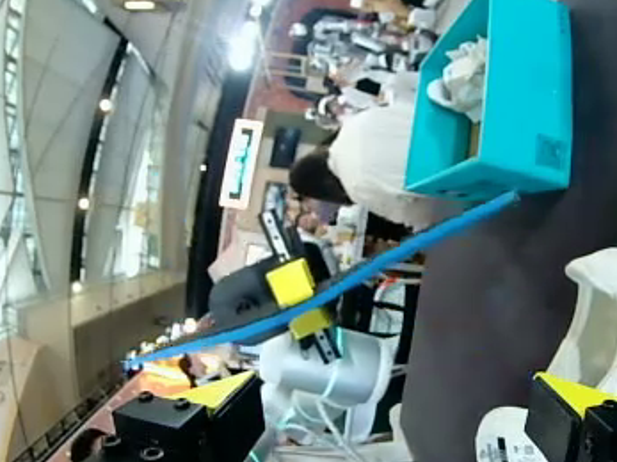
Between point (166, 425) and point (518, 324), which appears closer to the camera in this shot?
point (166, 425)

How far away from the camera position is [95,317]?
18.047 feet

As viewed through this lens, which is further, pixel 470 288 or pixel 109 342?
pixel 109 342

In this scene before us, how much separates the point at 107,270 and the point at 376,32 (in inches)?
221.88

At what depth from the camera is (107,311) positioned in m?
5.815

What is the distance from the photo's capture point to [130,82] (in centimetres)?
568.4

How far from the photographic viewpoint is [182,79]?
6164 mm

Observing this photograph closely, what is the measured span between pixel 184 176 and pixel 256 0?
11.333 feet

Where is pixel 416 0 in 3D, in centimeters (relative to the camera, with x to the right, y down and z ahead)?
(128.4, -315.3, 424.4)

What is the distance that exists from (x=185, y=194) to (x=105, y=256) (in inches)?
78.25

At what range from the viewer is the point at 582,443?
58mm

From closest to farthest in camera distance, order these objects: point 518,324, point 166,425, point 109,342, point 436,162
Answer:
point 166,425 → point 518,324 → point 436,162 → point 109,342

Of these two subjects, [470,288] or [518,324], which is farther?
[470,288]

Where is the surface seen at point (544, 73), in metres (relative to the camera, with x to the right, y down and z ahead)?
(0.302, -0.219, 0.395)

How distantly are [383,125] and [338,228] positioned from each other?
1.619 meters

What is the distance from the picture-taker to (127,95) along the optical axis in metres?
5.680

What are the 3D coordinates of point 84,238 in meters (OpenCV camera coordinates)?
(-3.709, 0.092, 5.336)

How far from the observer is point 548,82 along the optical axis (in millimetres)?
395

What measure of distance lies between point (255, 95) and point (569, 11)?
660.7 cm

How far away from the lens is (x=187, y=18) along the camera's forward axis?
5591 mm

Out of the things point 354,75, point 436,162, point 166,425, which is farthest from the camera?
point 354,75

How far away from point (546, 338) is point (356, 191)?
0.940 meters

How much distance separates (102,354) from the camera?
545.7 cm
